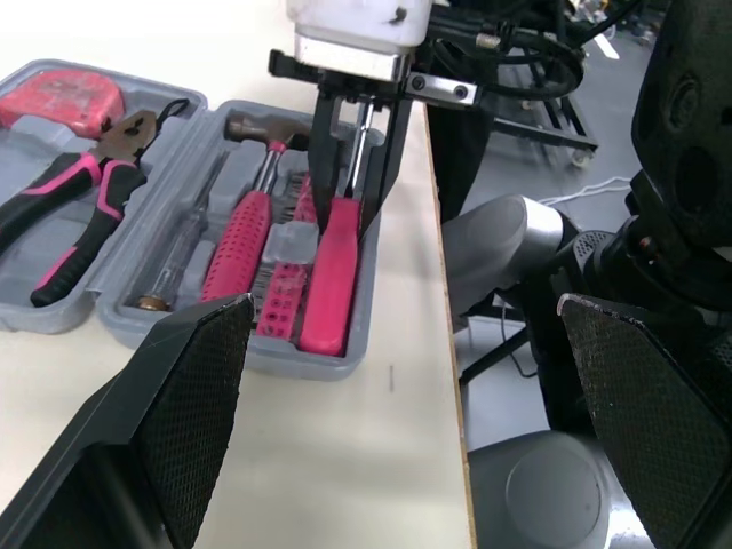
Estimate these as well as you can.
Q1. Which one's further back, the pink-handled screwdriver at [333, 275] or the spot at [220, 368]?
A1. The pink-handled screwdriver at [333, 275] is deeper.

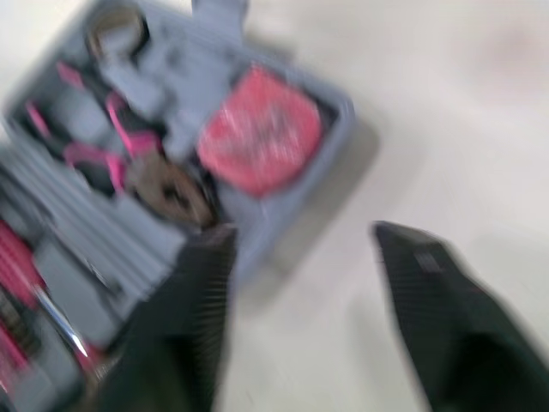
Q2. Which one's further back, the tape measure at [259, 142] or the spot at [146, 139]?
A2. The spot at [146, 139] is deeper.

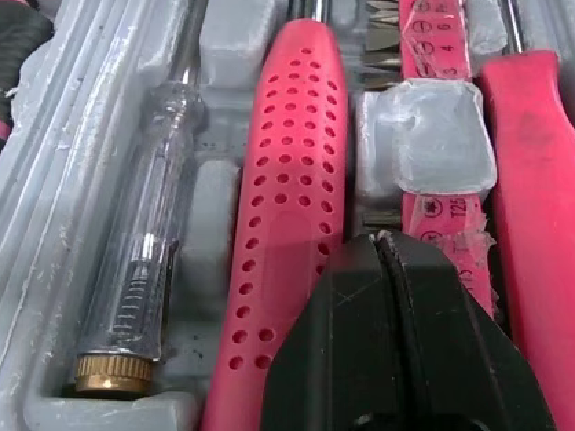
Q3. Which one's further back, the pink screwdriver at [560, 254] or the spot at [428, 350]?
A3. The pink screwdriver at [560, 254] is deeper.

